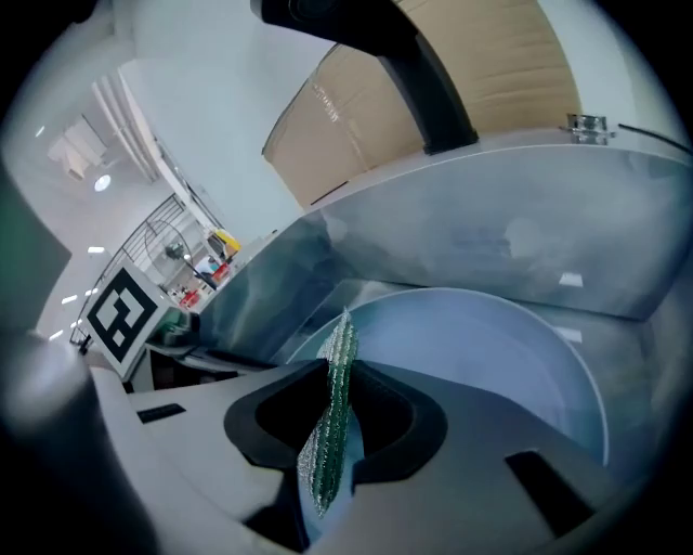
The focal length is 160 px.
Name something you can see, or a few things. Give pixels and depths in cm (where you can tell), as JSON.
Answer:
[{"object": "scrubber", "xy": [335, 418]}, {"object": "plate", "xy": [476, 347], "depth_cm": 10.4}]

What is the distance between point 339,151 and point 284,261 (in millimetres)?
218

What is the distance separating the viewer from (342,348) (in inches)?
4.16

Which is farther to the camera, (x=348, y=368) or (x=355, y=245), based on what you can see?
(x=355, y=245)

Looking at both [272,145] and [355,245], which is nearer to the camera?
[355,245]

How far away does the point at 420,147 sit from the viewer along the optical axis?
176 millimetres

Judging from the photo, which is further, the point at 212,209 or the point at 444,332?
the point at 212,209

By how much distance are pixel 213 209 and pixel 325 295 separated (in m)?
1.838

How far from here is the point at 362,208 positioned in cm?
15.1

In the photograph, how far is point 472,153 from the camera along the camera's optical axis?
0.068m

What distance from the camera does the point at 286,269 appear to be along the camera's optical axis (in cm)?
22.6

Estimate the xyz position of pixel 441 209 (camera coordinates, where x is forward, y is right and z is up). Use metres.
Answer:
(0.105, 0.071, 0.049)

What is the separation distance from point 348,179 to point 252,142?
1.204 ft

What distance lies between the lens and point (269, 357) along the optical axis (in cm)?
21.8

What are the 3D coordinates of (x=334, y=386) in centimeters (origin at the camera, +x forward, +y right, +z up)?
(9.7, -0.7, -7.3)

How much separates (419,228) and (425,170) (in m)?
0.049

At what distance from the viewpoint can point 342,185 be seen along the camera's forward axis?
0.258 meters

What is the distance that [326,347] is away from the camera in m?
0.107
